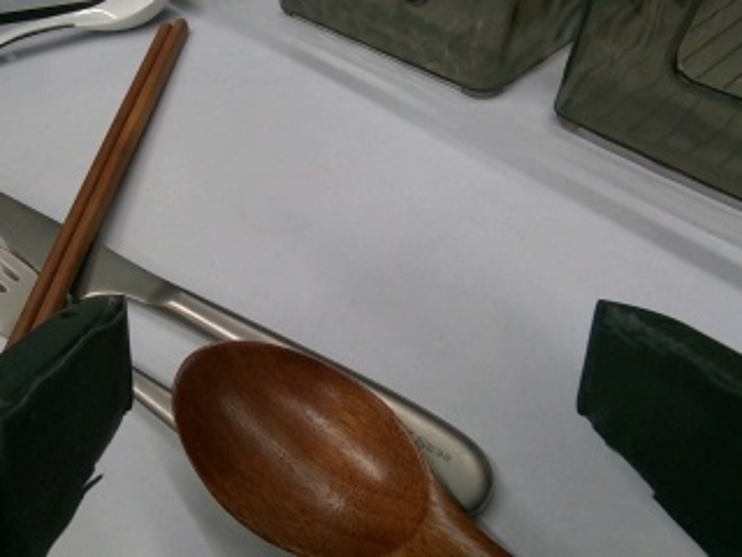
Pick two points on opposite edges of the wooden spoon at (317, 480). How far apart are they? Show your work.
Physical size ≈ 3.9 cm
Endpoints: (256, 530), (393, 418)
Size in the image = sqrt((393 - 256)^2 + (530 - 418)^2) = 177 px
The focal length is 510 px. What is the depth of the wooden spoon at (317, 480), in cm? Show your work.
Distance = focal length * physical size / size in the image = 510 * 3.9 / 177 = 11.2 cm
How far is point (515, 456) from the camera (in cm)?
12.4
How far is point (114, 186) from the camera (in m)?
0.204
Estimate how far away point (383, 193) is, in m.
0.187
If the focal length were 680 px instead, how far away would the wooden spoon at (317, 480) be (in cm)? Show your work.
Distance = focal length * physical size / size in the image = 680 * 3.9 / 177 = 15.0 cm
